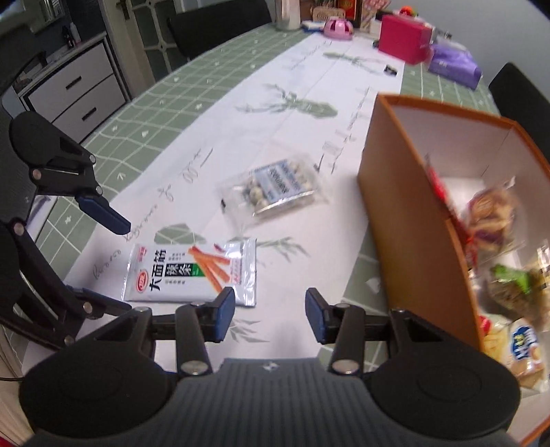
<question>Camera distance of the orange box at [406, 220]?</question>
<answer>Estimated at 17.5cm.</answer>
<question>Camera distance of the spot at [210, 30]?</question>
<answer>Estimated at 61.5cm.</answer>
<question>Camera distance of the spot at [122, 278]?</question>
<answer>Estimated at 24.2cm.</answer>
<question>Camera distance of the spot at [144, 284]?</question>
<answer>Estimated at 22.9cm.</answer>
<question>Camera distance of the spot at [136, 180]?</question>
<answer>Estimated at 31.8cm.</answer>
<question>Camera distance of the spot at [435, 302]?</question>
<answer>Estimated at 13.4cm.</answer>
